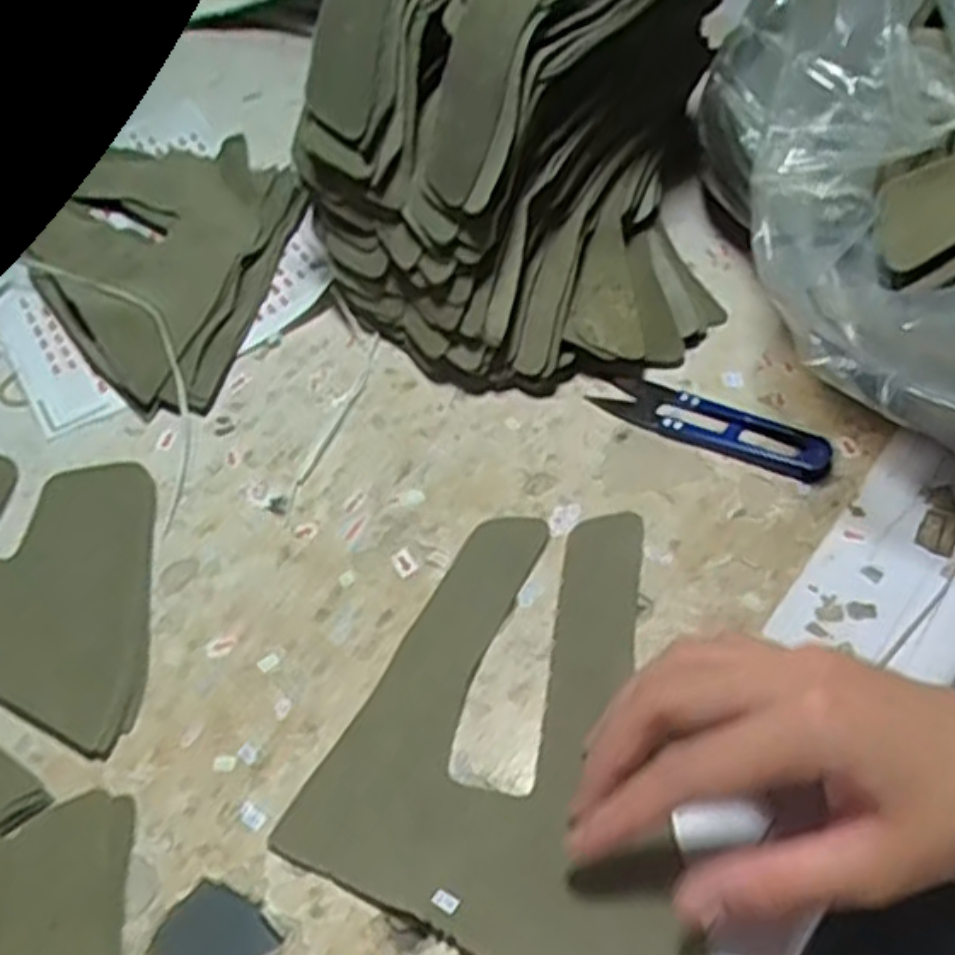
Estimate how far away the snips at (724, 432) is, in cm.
41.8
